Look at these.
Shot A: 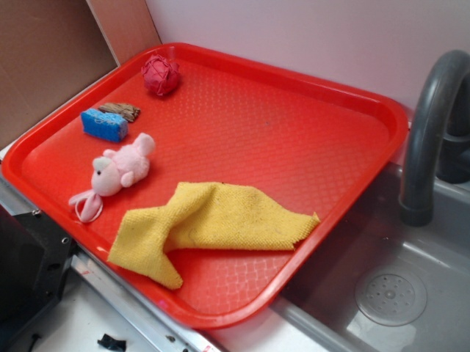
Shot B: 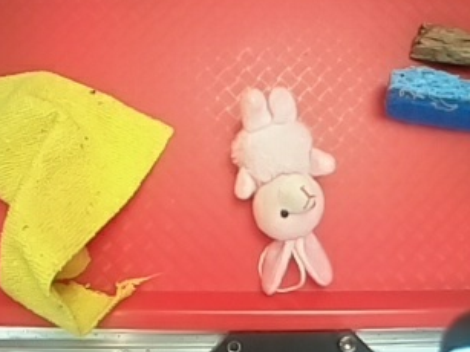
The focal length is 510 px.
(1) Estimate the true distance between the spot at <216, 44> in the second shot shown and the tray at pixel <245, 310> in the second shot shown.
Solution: 15.0 centimeters
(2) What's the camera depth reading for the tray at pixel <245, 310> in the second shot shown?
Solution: 26.6 centimeters
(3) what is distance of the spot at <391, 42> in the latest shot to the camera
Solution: 29.5 centimeters
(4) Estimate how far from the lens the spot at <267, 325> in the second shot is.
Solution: 26.6 centimeters
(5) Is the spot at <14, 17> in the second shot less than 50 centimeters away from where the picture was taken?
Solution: Yep
